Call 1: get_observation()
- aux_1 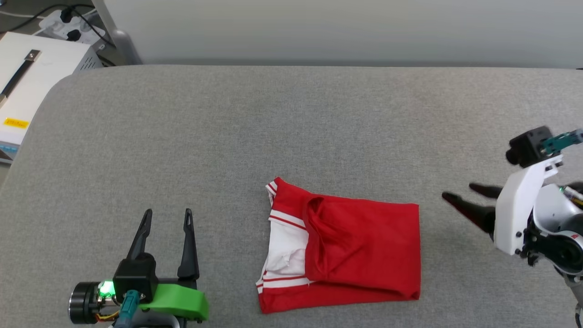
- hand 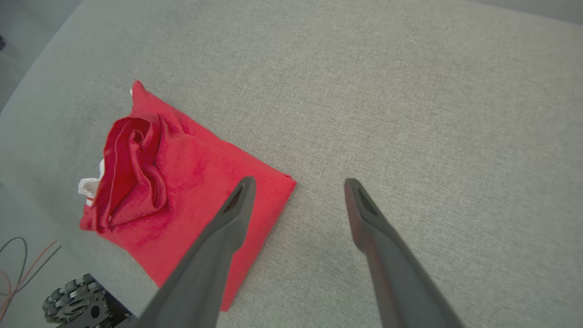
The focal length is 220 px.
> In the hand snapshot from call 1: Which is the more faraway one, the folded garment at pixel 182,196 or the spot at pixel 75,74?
spot at pixel 75,74
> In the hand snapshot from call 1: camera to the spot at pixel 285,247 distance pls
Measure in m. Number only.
0.209
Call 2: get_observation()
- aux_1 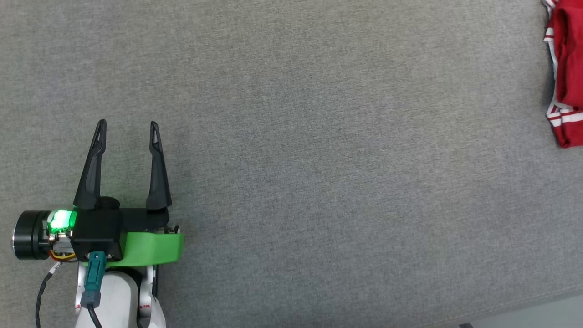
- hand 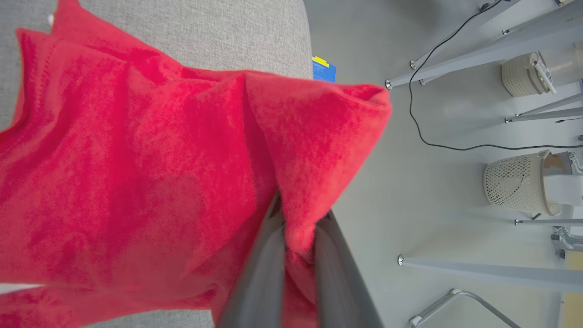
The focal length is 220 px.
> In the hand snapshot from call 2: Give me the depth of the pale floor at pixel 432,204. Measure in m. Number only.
1.038
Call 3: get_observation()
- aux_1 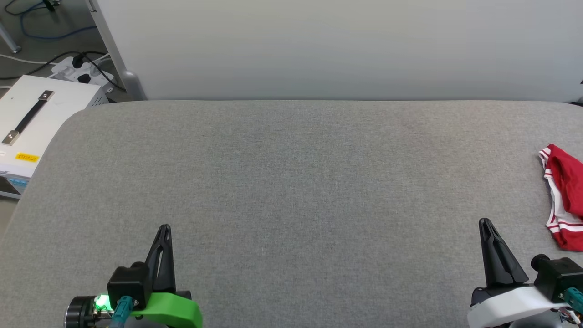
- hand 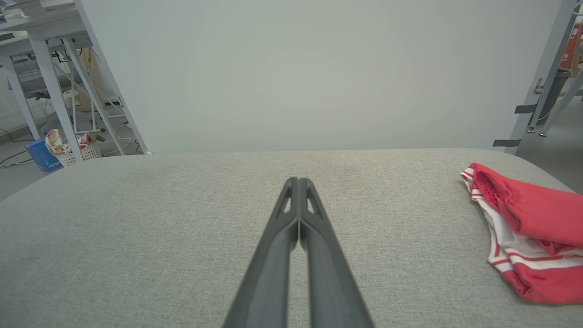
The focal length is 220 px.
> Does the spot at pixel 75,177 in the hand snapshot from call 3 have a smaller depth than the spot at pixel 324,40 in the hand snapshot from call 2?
yes
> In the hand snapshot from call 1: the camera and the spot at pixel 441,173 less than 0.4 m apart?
yes
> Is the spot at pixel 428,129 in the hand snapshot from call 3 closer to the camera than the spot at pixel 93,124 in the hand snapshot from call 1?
no
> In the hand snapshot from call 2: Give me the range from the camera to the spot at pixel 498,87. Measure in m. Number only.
1.361
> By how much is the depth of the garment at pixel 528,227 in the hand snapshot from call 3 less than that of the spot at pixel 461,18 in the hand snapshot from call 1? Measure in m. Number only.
0.056
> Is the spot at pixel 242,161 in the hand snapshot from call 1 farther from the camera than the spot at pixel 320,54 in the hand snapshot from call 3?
no
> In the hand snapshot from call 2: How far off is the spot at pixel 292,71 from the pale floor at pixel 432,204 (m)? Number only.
1.083
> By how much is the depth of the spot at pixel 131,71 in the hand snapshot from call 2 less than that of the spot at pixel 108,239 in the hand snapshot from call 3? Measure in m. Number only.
0.177
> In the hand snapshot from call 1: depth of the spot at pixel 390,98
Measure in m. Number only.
0.226
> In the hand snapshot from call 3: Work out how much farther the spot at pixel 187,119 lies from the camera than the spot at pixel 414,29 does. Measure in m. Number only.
0.263
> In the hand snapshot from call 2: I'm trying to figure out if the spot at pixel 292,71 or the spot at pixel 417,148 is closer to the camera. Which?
spot at pixel 292,71
